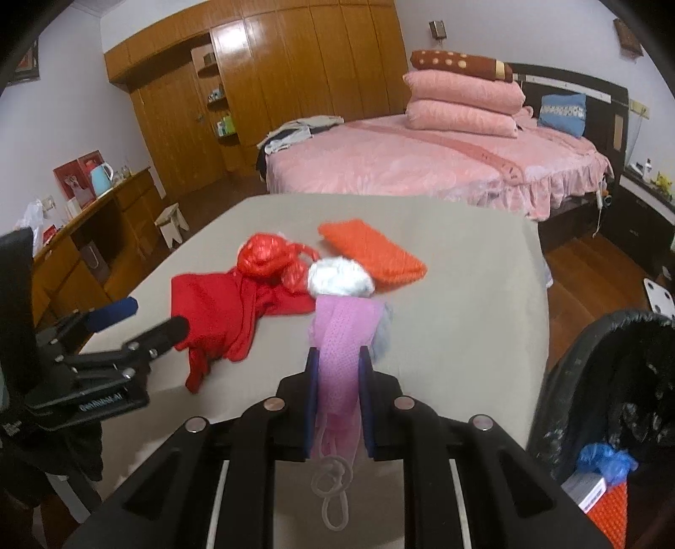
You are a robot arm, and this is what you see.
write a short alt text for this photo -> a robot gripper holds a pinkish-purple cloth strip above a beige table in a bedroom.
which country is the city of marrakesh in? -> marrakesh is in morocco.
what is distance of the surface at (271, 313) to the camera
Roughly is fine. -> around 10 inches
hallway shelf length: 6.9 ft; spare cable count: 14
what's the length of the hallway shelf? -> the hallway shelf is 6.9 ft long.
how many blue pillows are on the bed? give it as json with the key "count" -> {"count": 1}
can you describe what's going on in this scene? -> a black gripper is holding a strip of pinkish-purple fabric with a loop on its end over a beige surface, with red, orange and white items lying just behind it. another black gripper is at the left edge, and a container lined with a black bag is on the right. behind it all is a bedroom with a pink-covered bed, wooden cabinets and a wooden floor.
